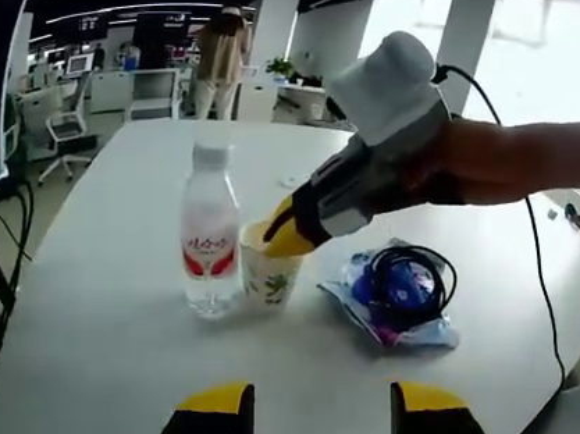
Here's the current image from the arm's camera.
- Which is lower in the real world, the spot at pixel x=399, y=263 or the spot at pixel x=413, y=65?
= spot at pixel x=399, y=263
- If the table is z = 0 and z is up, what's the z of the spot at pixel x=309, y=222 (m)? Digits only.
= 0.129
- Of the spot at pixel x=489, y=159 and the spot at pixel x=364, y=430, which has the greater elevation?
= spot at pixel x=489, y=159
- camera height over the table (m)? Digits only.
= 0.239
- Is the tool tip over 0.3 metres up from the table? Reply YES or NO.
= NO.
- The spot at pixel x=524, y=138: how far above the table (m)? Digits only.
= 0.244
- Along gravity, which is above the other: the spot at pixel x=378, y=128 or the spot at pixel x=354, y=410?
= spot at pixel x=378, y=128
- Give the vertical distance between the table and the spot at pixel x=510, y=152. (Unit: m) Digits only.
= 0.230
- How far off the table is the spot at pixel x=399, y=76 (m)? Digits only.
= 0.249
